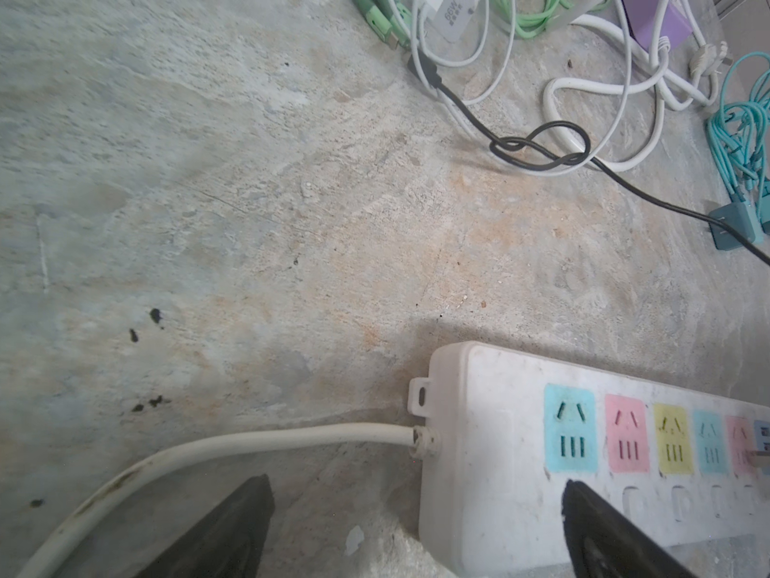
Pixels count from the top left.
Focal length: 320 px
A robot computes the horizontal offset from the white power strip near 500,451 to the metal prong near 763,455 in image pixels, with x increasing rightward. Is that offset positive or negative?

Positive.

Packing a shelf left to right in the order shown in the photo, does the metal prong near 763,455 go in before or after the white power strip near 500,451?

After.

